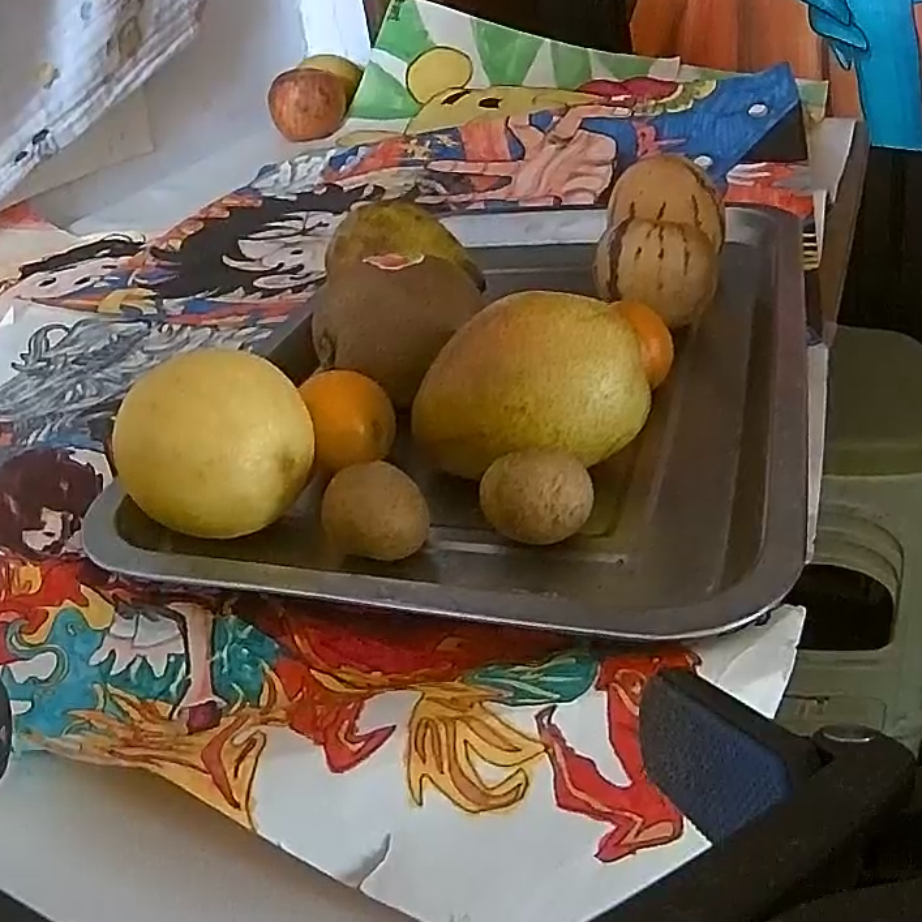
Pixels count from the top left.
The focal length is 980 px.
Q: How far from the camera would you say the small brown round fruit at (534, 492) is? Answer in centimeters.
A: The camera sees the small brown round fruit at (534, 492) at a depth of 24.7 centimeters.
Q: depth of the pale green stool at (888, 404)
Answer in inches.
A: Relative to the camera, the pale green stool at (888, 404) sits at a depth of 29.4 inches.
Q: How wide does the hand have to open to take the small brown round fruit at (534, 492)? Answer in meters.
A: In reality, the small brown round fruit at (534, 492) is 0.029 meters wide.
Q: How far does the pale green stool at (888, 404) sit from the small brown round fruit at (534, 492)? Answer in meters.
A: Taking depth into account, the small brown round fruit at (534, 492) and the pale green stool at (888, 404) are 0.667 meters apart.
